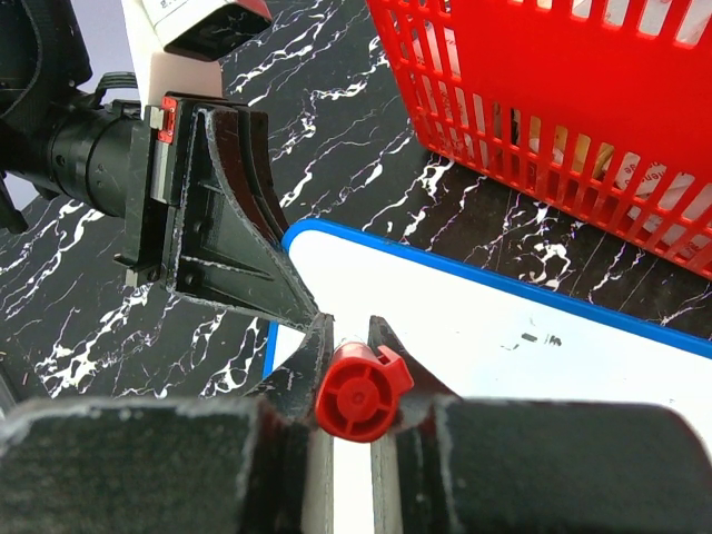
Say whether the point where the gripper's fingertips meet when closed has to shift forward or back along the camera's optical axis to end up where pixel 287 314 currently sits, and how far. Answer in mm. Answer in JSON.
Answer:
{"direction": "forward", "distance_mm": 81}

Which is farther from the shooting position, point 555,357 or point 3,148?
point 3,148

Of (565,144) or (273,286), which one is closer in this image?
(273,286)

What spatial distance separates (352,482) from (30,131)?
25.8cm

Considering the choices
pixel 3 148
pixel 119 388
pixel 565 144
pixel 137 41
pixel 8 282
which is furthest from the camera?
pixel 8 282

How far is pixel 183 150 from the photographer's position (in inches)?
7.92

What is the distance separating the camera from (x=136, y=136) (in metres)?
0.198

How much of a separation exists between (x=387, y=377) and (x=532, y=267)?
1.006ft

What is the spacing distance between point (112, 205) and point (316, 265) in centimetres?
11.3

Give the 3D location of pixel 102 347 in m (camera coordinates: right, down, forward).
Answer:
(-0.248, 0.073, 0.417)

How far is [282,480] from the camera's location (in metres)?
0.053

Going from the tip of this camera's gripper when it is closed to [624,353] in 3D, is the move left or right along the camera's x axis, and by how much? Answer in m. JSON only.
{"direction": "right", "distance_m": 0.111}

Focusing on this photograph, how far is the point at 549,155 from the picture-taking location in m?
0.304

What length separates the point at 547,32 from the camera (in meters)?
0.222

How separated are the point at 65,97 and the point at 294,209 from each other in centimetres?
23.2

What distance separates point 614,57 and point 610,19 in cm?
1.7

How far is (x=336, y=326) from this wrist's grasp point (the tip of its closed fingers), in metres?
0.087

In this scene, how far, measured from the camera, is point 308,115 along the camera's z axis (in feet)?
1.602

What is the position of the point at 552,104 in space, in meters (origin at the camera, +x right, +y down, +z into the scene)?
(0.117, -0.102, 0.263)

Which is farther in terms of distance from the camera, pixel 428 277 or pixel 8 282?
pixel 8 282

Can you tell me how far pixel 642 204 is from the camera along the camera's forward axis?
0.284 m

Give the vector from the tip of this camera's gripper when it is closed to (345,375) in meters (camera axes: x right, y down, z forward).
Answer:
(-0.001, -0.001, -0.072)

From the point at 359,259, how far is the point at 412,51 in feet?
0.578

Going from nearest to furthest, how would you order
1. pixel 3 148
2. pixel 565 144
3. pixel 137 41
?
pixel 137 41 < pixel 3 148 < pixel 565 144

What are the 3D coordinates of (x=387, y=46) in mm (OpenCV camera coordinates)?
(20, -165, 317)

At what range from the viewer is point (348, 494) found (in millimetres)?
253

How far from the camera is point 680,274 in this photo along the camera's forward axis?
12.77 inches
